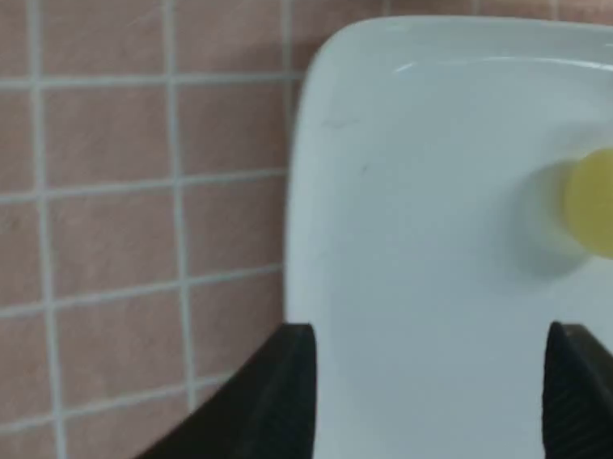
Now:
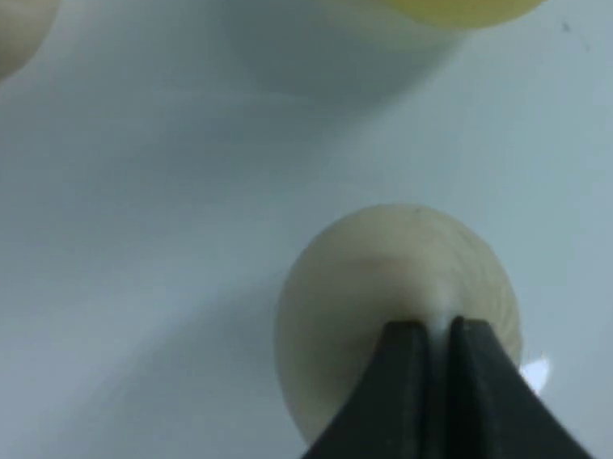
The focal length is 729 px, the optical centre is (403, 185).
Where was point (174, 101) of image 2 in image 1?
[482, 256]
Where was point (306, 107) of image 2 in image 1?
[527, 272]
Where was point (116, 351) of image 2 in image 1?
[436, 356]
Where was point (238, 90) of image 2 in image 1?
[505, 257]
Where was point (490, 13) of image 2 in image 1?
out of view
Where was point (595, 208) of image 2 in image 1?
out of view
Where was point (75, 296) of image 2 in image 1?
[429, 327]
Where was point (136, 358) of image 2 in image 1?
[442, 361]
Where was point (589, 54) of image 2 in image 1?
out of view
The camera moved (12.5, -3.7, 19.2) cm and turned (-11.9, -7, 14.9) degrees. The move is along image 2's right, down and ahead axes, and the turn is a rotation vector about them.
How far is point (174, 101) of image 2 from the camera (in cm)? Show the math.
Match in image 1: (482, 256)
Lens distortion: small
Corrected for the turn = (482, 256) rotated by (11.9, 7, -14.9) degrees = (570, 70)
Disparity in x = 570 − 174 = 396 px
Pixels from centre = 570 − 403 = 167 px
Depth = (focal length × move right − pixels from centre × move ahead) ÷ disparity = (729 × 12.5 − 167 × 19.2) ÷ 396 = (9112.5 − 3206.4) ÷ 396 = 5906.1 ÷ 396 = 14.9 cm
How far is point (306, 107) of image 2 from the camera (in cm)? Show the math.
Match in image 1: (527, 272)
Lens distortion: small
Corrected for the turn = (527, 272) rotated by (11.9, 7, -14.9) degrees = (620, 74)
Disparity in x = 620 − 306 = 314 px
Pixels from centre = 620 − 403 = 217 px
Depth = (focal length × move right − pixels from centre × move ahead) ÷ disparity = (729 × 12.5 − 217 × 19.2) ÷ 314 = (9112.5 − 4166.4) ÷ 314 = 4946.1 ÷ 314 = 15.8 cm
